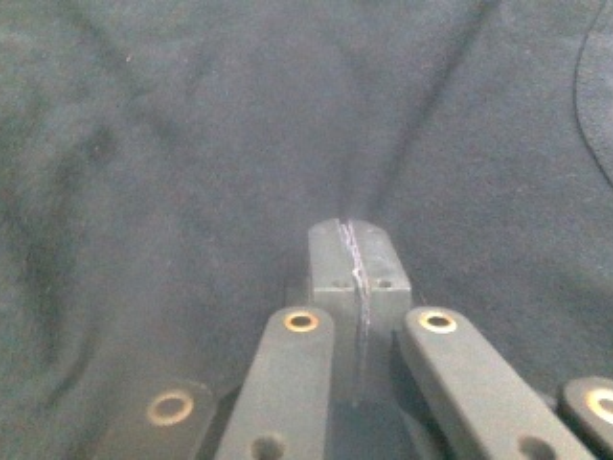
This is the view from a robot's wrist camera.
Looking at this photo, would you say pixel 543,290 is nearer to the camera than pixel 230,173? Reply YES or NO. YES
Tell me which of pixel 449,275 and pixel 380,380 is more distant from the lens. pixel 449,275
How far from the camera would you say pixel 2,209 is (centimetres)? 14.0 cm
